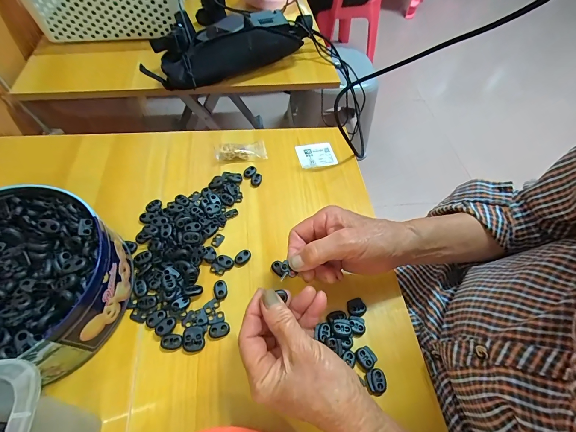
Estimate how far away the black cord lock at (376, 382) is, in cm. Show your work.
Endpoints: (375, 368), (376, 396)
Physical span ~ 2.9 cm
Span in pixels = sqrt((376 - 375)**2 + (396 - 368)**2) = 28 px
Focal length ~ 290 px
Distance from the camera = focal length * physical span / span in pixels = 290 * 2.9 / 28 = 30.0 cm
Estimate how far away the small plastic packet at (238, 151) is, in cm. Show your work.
Endpoints: (215, 154), (266, 150)
Physical span ~ 8.1 cm
Span in pixels = sqrt((266 - 215)**2 + (154 - 150)**2) = 51 px
Distance from the camera = focal length * physical span / span in pixels = 290 * 8.1 / 51 = 46.1 cm
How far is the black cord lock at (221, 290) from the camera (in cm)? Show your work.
Endpoints: (220, 280), (220, 300)
Physical span ~ 2.4 cm
Span in pixels = 300 - 280 = 20 px
Distance from the camera = focal length * physical span / span in pixels = 290 * 2.4 / 20 = 34.8 cm
